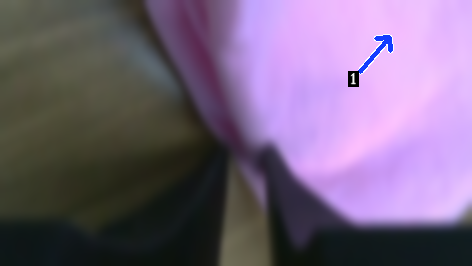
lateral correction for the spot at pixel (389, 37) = Right.
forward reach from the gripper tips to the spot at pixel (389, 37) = 1.5 inches.
